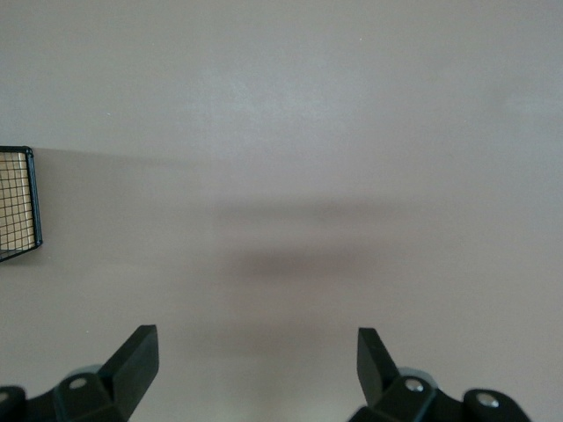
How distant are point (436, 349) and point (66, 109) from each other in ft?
2.34

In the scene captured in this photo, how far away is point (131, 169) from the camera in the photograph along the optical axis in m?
0.52

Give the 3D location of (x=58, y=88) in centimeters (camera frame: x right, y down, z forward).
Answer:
(-33.5, -18.4, 50.1)

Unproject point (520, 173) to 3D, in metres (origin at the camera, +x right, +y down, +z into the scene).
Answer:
(0.371, -0.061, 0.529)

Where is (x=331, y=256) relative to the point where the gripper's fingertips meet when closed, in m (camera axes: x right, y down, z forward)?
(0.087, 0.011, 0.387)

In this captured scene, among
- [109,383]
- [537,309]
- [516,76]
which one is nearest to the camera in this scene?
[109,383]

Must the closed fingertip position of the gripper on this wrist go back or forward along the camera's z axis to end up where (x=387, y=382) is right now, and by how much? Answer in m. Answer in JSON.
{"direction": "back", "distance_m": 0.051}

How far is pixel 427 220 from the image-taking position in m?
0.54

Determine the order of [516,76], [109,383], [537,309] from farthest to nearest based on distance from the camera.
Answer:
[537,309], [516,76], [109,383]

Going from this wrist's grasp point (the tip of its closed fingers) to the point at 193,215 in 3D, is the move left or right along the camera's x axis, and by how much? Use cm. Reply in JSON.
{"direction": "left", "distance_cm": 13.2}

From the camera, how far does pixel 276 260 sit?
0.55m

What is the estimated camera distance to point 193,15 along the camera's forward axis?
485 millimetres

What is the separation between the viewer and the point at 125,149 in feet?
1.70

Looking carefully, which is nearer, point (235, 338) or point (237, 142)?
point (237, 142)

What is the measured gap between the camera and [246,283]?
0.56 meters

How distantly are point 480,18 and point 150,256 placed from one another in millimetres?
615

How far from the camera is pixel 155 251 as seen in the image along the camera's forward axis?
547 mm

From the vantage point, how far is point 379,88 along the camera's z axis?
1.655 ft

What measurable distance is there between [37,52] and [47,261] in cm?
32.0

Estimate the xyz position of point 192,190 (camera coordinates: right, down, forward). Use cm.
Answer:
(-14.2, -3.4, 53.0)

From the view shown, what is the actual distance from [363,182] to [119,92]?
39.3 cm

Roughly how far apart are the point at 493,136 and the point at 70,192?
0.66 metres

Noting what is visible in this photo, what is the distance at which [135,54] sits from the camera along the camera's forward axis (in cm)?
49.3

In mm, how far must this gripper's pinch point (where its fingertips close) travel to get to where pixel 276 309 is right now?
415

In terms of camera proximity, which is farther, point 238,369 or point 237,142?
point 238,369

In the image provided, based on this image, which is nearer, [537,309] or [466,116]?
[466,116]

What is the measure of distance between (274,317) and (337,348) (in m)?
0.12
